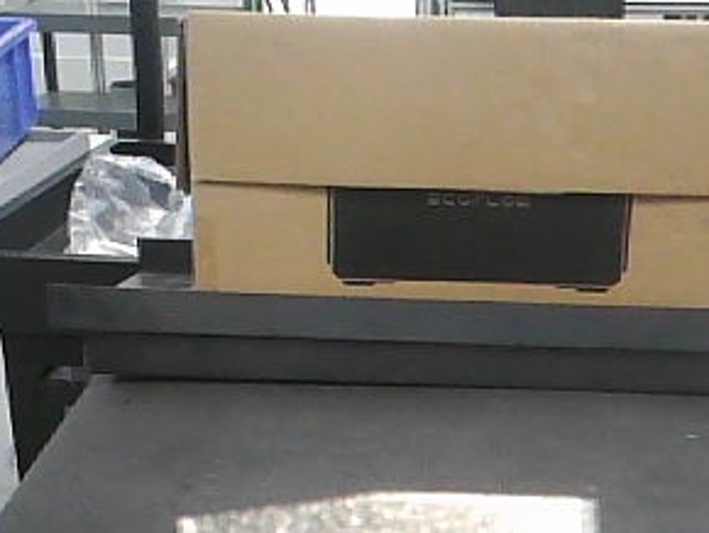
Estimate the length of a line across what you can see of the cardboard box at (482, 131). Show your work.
Actual size ≈ 21.2 cm
Edges: (479, 299), (484, 21)
Size in the image = sqrt((484 - 479)^2 + (299 - 21)^2) = 278 px
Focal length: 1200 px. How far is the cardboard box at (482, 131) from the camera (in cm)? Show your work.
Depth = focal length * actual size / size in the image = 1200 * 21.2 / 278 = 91.5 cm
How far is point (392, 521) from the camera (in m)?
0.170
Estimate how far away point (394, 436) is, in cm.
90.8
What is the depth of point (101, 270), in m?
1.253
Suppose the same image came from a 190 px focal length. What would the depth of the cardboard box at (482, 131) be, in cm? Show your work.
Depth = focal length * actual size / size in the image = 190 * 21.2 / 278 = 14.5 cm
